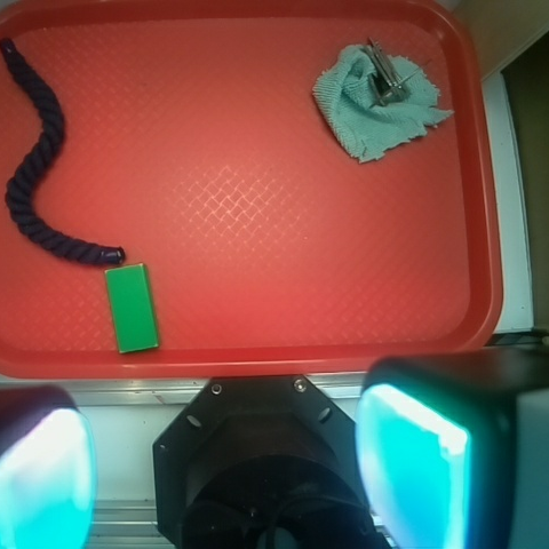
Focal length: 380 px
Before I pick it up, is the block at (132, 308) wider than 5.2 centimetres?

no

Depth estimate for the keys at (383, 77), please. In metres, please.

0.281

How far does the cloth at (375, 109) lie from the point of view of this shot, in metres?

0.281

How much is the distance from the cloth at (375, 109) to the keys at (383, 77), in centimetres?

2.7

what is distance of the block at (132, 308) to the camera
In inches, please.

10.6

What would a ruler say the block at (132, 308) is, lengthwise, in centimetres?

6.1

